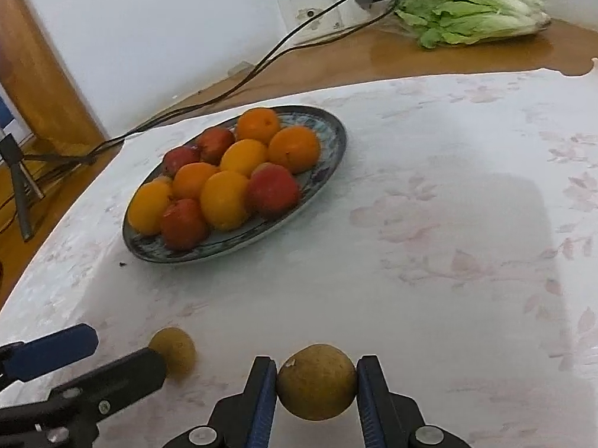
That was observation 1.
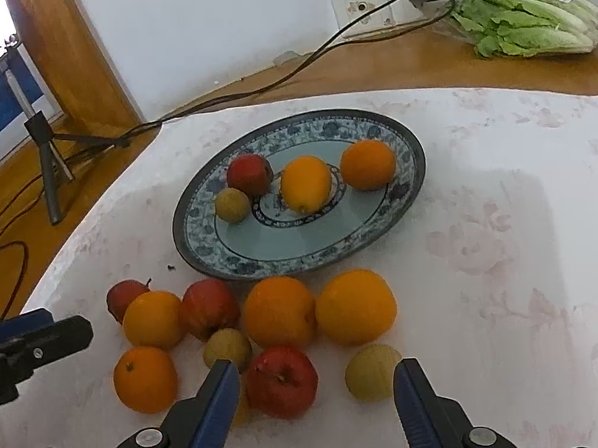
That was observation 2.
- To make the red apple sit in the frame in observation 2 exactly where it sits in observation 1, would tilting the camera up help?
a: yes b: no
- b
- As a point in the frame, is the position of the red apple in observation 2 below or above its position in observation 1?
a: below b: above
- a
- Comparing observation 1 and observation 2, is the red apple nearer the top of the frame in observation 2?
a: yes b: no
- b
